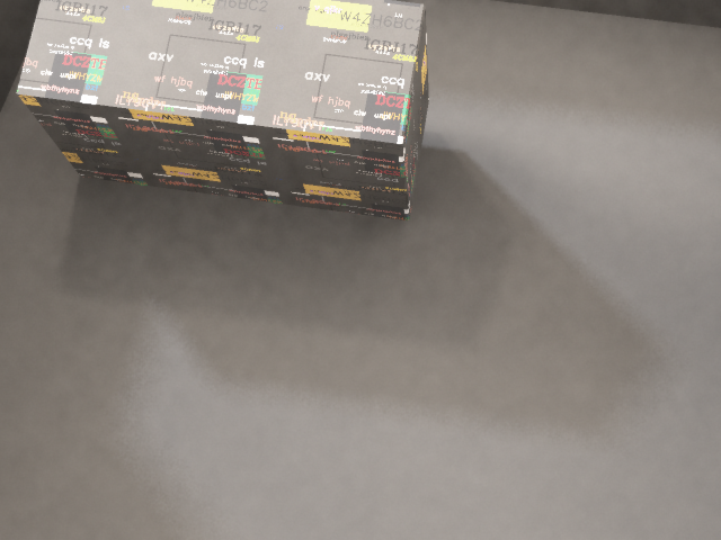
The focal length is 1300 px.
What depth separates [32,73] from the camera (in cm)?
55.2

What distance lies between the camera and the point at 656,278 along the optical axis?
1.984 feet

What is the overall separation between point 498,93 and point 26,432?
289mm

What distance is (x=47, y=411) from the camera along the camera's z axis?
569mm

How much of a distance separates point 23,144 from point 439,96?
212 millimetres

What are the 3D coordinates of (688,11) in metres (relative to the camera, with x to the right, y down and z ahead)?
(0.176, -0.138, 0.691)

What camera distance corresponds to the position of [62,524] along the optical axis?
0.539 m

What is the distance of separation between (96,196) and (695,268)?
28.9cm

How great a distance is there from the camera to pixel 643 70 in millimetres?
680

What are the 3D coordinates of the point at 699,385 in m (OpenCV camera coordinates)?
(0.150, 0.051, 0.572)

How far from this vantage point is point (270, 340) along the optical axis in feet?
1.930

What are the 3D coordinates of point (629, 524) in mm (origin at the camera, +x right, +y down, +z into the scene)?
(111, 105, 535)

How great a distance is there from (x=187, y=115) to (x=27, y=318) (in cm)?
13.0

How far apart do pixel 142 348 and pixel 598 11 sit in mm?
309

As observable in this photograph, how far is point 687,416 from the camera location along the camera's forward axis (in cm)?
56.3

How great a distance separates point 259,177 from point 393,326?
93mm

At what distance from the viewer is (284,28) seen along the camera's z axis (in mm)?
551

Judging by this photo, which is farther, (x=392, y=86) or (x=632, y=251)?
(x=632, y=251)

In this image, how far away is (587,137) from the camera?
0.654 m
